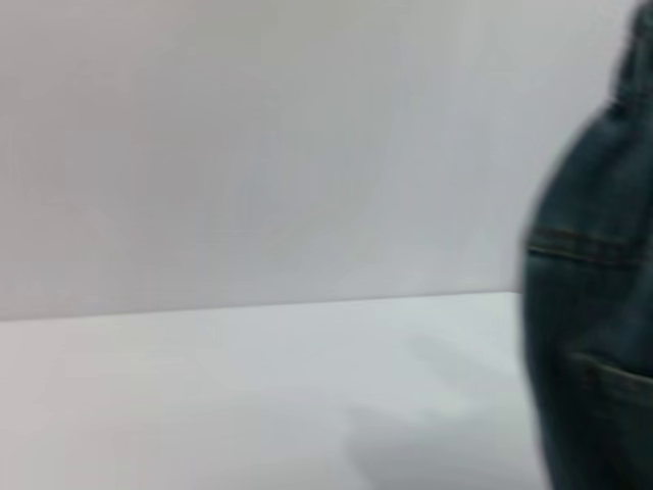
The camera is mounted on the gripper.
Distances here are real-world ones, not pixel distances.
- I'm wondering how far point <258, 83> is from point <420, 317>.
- Somewhere around 26.1 centimetres.
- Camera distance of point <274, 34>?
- Somewhere near 39.6 centimetres.
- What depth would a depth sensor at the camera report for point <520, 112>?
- Point <520, 112> sits about 57.6 centimetres away.
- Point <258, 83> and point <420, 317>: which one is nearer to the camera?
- point <258, 83>
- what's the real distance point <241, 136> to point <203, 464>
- They're about 21.7 centimetres apart.
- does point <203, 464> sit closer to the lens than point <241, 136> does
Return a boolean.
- True
